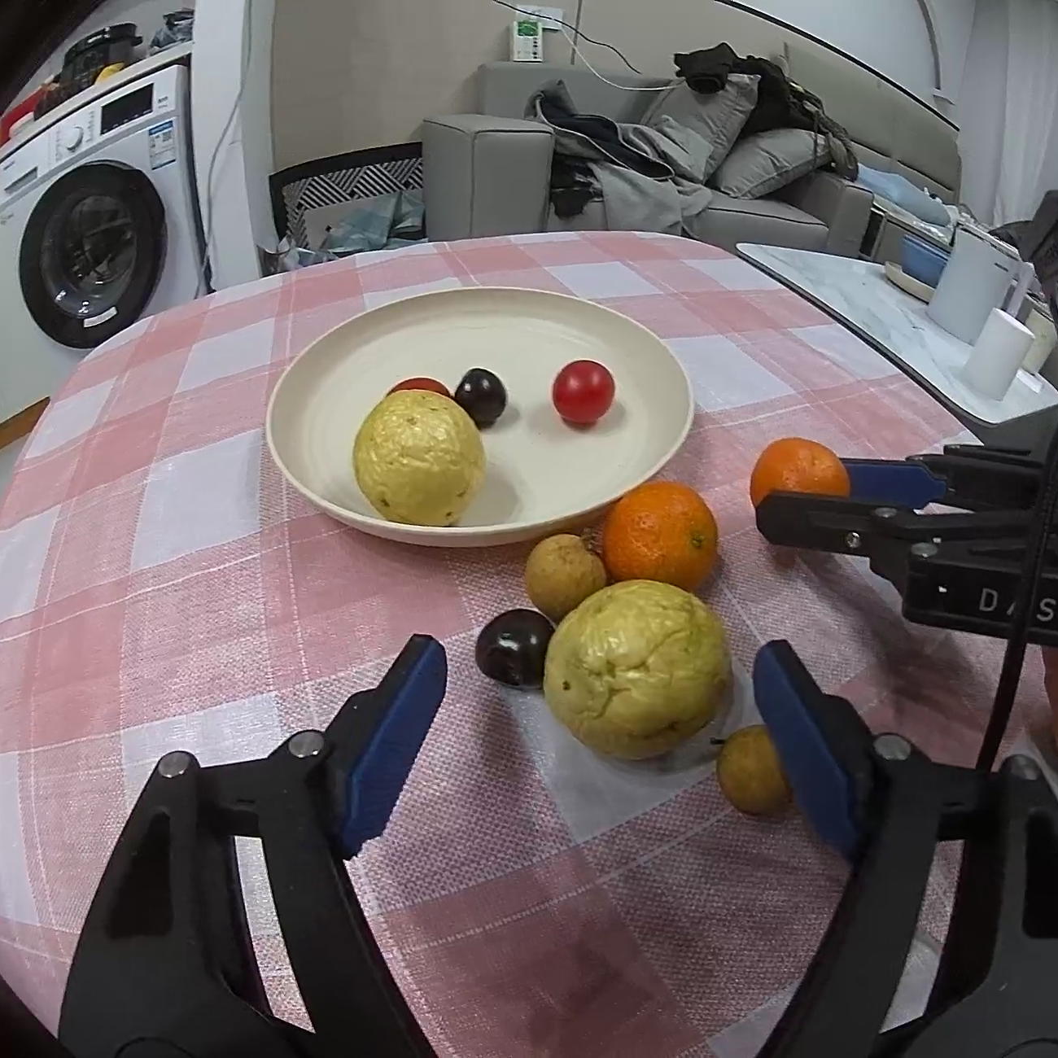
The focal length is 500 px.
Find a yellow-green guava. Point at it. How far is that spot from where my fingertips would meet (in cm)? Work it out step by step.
Where the fingertips would meet: at (597, 640), depth ≈ 13.1 cm
Yellow-green guava: at (636, 668), depth ≈ 10.8 cm
Forward = object depth - fingertip depth = 10.8 - 13.1 = -2.3 cm
Right of the fingertips ≈ 0.9 cm
Down from the fingertips ≈ 0.1 cm
Total distance = √(forward² + right² + down²) = √((-2.3)² + 0.9² + 0.1²) = 2.5 cm
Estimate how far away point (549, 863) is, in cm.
11.0
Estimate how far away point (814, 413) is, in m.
0.276
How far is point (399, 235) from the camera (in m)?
1.380
